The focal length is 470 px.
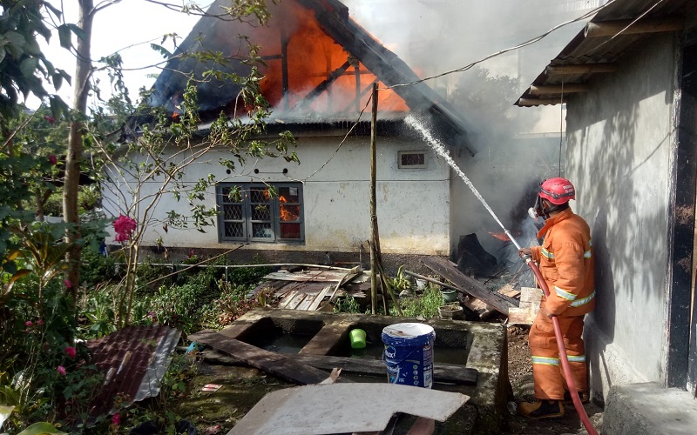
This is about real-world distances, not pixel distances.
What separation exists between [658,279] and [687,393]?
814mm

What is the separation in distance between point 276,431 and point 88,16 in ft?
12.8

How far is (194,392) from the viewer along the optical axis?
3.71 metres

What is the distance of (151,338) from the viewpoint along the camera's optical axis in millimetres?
3828

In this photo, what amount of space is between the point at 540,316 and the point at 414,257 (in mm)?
5081

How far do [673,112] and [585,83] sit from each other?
2.34 metres

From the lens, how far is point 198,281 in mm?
9188

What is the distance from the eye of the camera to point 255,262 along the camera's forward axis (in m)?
10.4

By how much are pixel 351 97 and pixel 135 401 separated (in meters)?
8.19

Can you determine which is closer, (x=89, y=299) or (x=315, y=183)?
(x=89, y=299)

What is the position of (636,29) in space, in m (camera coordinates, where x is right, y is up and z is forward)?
(2.02, 1.32, 3.26)

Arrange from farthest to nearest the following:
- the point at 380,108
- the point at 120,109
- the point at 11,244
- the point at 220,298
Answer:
the point at 380,108 → the point at 220,298 → the point at 120,109 → the point at 11,244

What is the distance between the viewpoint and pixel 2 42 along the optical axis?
225 centimetres

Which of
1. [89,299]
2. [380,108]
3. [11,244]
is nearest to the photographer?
[11,244]

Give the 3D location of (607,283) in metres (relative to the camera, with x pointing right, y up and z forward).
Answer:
(2.60, -0.66, 4.67)

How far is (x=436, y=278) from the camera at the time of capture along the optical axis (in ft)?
29.2

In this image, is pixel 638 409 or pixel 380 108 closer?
pixel 638 409

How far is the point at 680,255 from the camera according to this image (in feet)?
10.8

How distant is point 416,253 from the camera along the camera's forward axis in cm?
978

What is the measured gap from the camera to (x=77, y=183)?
4.05m

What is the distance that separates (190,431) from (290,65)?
9238 mm

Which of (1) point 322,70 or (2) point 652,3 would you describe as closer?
(2) point 652,3

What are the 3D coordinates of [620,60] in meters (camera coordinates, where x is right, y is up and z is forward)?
(2.57, 1.48, 4.40)
